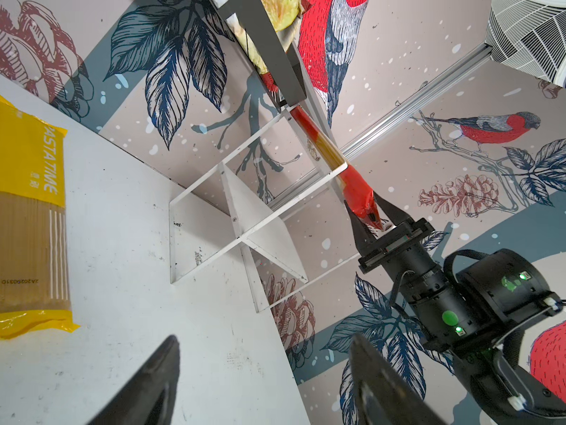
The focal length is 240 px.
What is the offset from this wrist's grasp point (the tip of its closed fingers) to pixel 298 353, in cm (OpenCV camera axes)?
(5.2, 34.0, 62.6)

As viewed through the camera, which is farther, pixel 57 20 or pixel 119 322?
pixel 57 20

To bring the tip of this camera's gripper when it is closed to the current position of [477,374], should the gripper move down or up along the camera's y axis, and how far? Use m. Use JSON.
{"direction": "down", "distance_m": 0.106}

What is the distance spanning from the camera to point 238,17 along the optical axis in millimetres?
324

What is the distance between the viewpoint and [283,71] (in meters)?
0.40

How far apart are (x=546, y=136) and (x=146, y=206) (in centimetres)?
95.1

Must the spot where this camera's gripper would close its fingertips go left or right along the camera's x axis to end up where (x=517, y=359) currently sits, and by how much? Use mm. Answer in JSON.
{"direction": "right", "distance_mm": 243}

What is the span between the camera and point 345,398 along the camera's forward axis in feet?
2.08

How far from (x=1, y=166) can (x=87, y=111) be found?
0.26 meters

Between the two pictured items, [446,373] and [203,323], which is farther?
[446,373]

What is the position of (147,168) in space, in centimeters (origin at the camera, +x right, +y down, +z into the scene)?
(-32.7, -9.9, 54.5)

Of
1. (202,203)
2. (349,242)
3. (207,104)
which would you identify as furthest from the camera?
(349,242)

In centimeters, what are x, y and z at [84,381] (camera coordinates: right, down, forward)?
(-21.2, 16.8, 24.0)

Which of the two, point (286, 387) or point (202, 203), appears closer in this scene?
point (286, 387)

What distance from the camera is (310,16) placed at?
1.708ft

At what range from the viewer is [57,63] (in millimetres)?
382

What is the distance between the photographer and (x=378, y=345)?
642 millimetres

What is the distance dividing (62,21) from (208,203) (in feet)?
1.57

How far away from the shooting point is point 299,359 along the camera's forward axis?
712 millimetres

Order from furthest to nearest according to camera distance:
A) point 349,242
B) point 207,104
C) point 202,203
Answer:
point 349,242 → point 202,203 → point 207,104

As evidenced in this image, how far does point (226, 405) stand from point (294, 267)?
27.7cm

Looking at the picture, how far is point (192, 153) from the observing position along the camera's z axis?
0.63m

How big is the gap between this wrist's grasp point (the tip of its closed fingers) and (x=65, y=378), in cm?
27.3

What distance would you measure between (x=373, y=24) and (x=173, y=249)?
68.3 cm

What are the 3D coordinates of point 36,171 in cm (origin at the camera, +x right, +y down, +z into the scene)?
(-31.6, -4.9, 27.8)

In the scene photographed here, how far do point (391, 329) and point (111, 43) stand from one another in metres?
0.85

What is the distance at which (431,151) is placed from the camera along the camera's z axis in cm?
74.6
